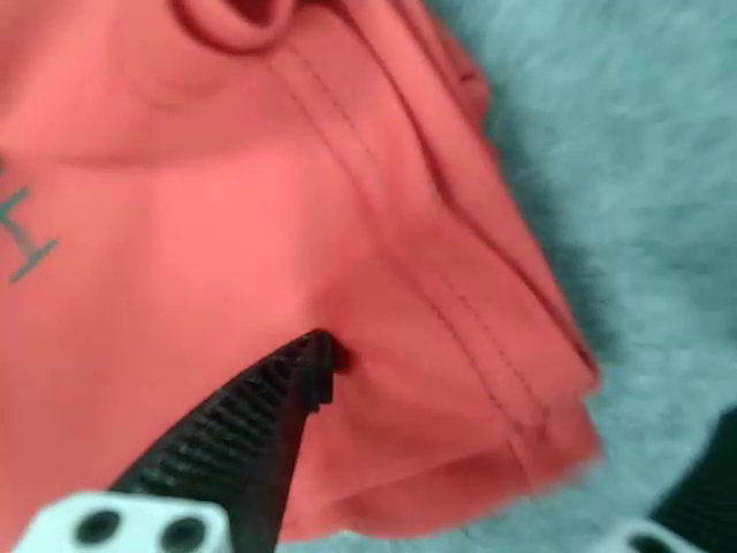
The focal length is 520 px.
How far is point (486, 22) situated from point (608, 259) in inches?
2.27

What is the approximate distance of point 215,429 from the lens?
0.313 feet

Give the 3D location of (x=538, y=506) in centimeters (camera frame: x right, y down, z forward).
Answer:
(4.9, 6.6, 14.7)

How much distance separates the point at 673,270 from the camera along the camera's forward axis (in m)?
0.12

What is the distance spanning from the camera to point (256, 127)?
118 millimetres

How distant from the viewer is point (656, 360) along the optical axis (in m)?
0.12

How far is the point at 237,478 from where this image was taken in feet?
0.28

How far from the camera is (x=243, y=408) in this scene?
0.333 feet

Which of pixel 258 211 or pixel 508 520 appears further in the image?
pixel 508 520

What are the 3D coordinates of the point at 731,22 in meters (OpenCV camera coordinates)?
(0.069, -0.046, 0.097)

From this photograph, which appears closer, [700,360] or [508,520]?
[700,360]

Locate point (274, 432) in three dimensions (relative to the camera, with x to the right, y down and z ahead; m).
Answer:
(-0.016, 0.030, 0.097)

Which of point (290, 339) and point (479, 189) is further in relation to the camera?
point (290, 339)

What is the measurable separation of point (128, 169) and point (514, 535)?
145mm

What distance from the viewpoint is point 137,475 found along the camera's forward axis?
83 mm

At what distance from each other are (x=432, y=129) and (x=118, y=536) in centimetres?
9.0

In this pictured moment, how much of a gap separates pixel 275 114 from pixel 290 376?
0.189 feet

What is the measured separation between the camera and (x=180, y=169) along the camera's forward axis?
12.5 centimetres

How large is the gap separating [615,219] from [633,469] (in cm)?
6.8

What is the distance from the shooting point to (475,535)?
155mm
